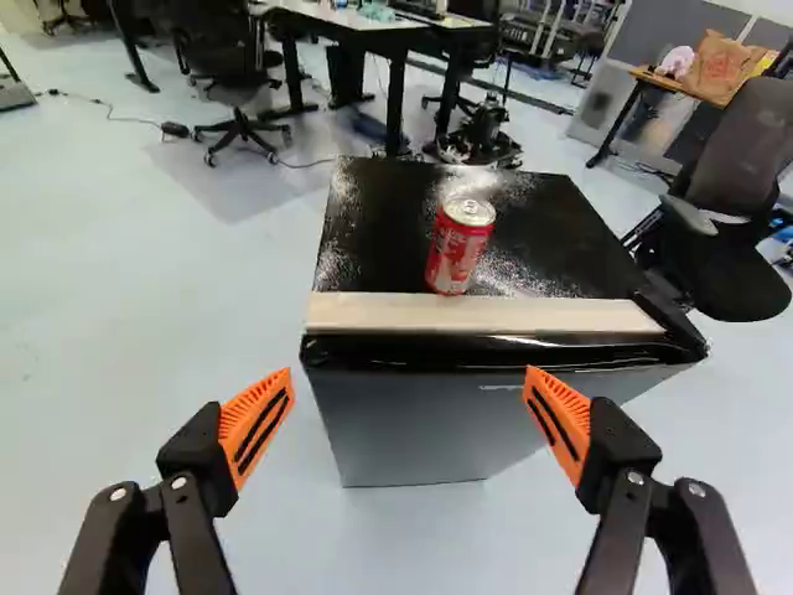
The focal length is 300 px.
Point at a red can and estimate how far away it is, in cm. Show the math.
Position in the image: (459, 246)
Opposite edges: (449, 296), (469, 198)
Size in pixels = √((469 - 449)² + (296 - 198)²) = 100 px
True size ≈ 10.7 cm
Distance = focal length · true size / size in pixels = 300 · 10.7 / 100 = 32.1 cm
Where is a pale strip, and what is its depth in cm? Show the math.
Position in the image: (483, 316)
Opposite edges: (306, 312), (652, 318)
Size in pixels = √((652 - 306)² + (318 - 312)²) = 346 px
True size ≈ 42.0 cm
Distance = focal length · true size / size in pixels = 300 · 42.0 / 346 = 36.4 cm
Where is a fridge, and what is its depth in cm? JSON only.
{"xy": [434, 402], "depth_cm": 37.7}
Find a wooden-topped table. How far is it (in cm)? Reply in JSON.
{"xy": [675, 83], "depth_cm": 203.4}
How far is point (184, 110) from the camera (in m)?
2.394
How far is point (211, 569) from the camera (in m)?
0.079
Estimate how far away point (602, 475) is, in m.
0.111
